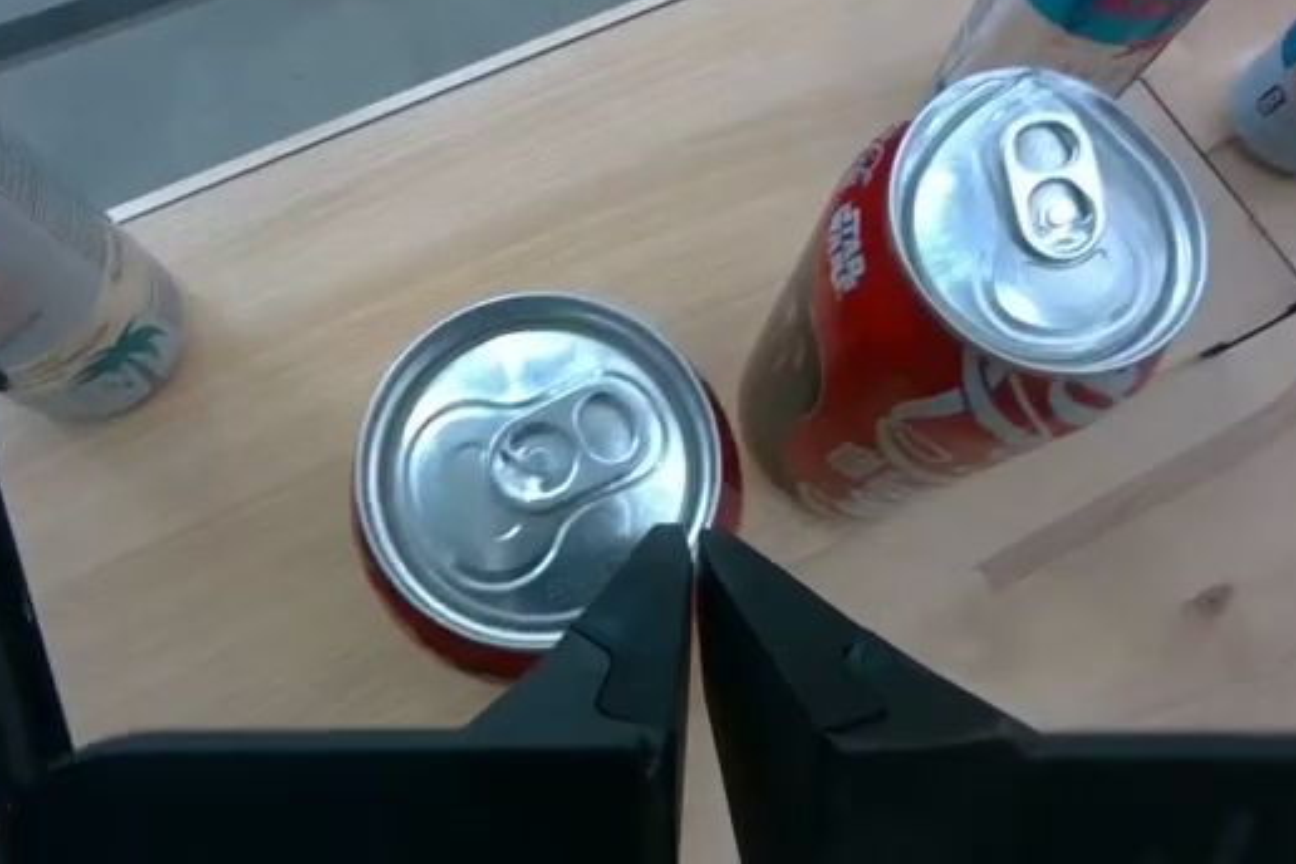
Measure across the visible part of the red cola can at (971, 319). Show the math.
Actual size ≈ 6.0 cm
Opposite edges: (857, 158), (1055, 437)
Size in pixels = √((1055 − 857)² + (437 − 158)²) = 342 px
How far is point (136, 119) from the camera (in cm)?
130.5
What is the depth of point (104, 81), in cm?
132.7
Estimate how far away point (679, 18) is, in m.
0.29
